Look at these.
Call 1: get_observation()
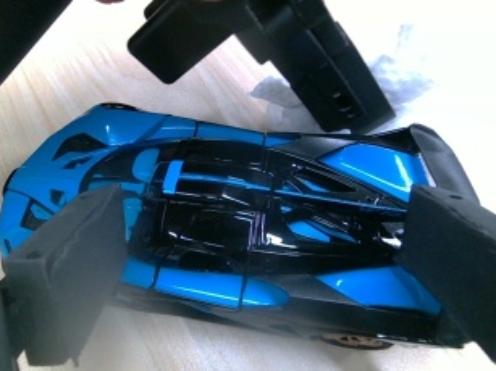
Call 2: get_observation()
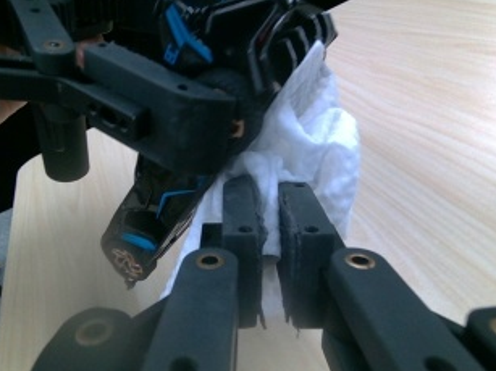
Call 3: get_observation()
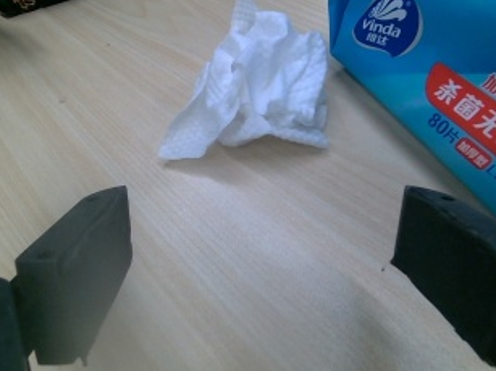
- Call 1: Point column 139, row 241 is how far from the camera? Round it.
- It's roughly 10 cm from the lens.
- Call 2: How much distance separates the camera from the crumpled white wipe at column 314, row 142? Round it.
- Approximately 10 cm.
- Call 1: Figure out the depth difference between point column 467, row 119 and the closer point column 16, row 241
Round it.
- 7 cm.
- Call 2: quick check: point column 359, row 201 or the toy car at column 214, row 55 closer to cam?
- The toy car at column 214, row 55, I think.
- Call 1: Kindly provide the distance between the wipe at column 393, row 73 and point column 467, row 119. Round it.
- It comes to 7 cm.
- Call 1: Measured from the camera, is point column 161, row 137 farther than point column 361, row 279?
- yes
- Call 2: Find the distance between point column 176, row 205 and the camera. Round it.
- Point column 176, row 205 sits about 12 cm away.
